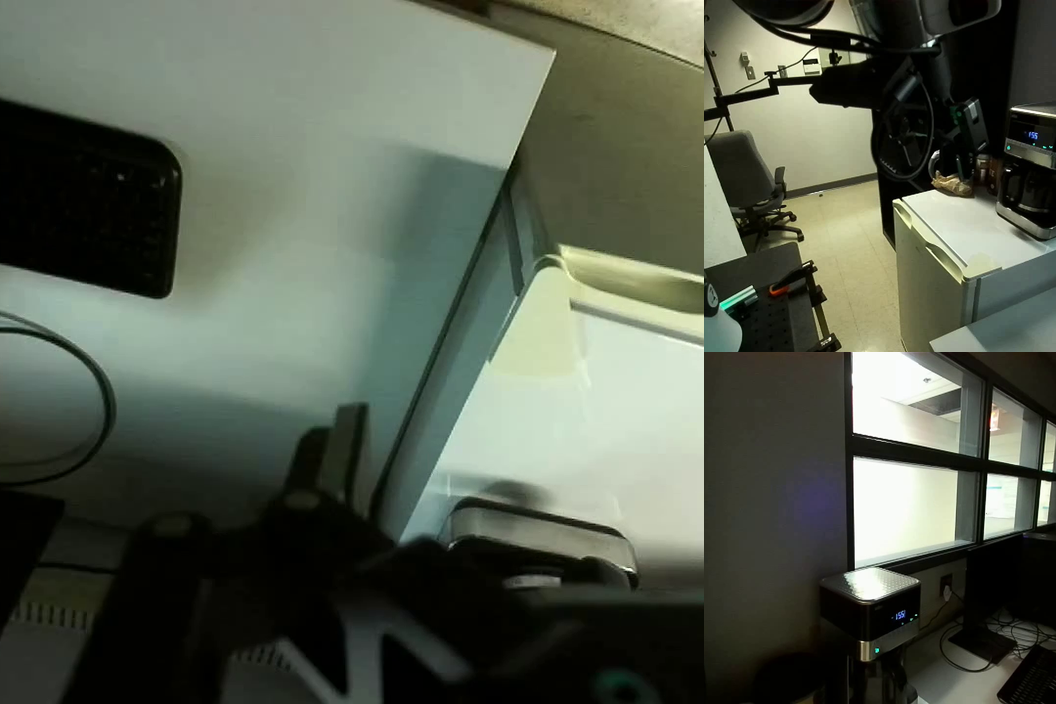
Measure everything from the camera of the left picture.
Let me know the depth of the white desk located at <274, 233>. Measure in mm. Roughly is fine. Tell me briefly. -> About 749 millimetres.
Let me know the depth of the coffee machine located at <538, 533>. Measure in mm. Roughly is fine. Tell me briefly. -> About 724 millimetres.
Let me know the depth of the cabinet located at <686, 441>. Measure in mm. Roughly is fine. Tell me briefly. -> About 663 millimetres.
